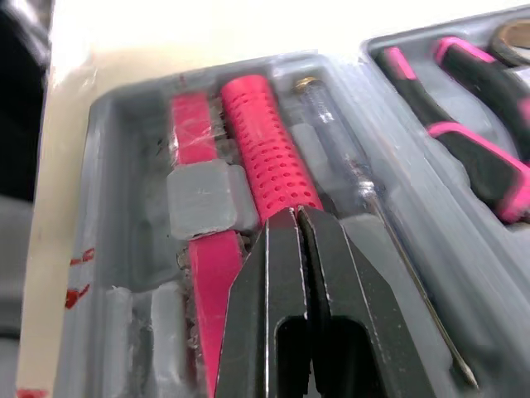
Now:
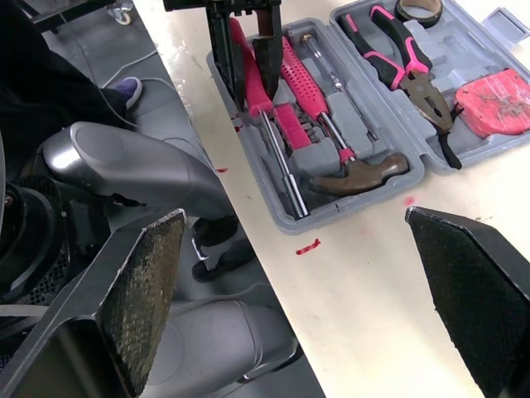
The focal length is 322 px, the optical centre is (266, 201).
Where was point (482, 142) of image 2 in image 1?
out of view
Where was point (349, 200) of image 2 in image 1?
out of view
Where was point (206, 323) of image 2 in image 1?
out of view
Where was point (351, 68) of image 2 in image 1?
[403, 158]
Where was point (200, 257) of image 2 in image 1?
hidden
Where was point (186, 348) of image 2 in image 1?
out of view
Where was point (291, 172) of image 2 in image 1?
out of view
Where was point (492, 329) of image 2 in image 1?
on the gripper
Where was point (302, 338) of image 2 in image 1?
out of view
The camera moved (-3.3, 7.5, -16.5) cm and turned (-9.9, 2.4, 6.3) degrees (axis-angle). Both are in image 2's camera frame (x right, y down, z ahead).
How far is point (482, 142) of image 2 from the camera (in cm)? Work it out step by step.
Match in image 1: out of view, so can't triangulate
Depth by eye ≈ 25.1 cm
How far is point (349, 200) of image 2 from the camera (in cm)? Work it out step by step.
Match in image 1: out of view, so can't triangulate
Depth by eye ≈ 22.9 cm
